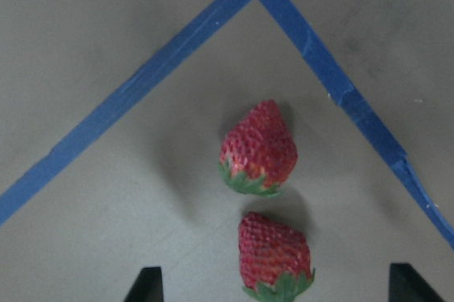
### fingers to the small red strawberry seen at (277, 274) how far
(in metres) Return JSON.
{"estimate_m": 0.011}

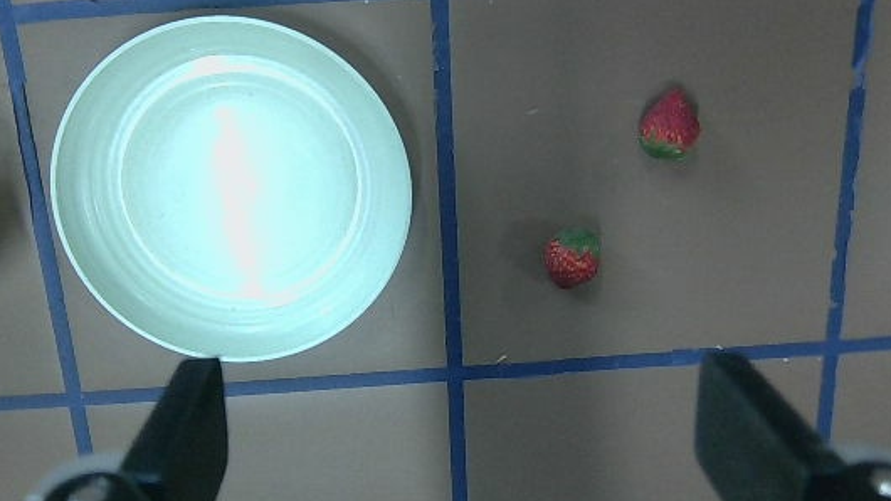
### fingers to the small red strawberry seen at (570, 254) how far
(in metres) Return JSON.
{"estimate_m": 0.302}

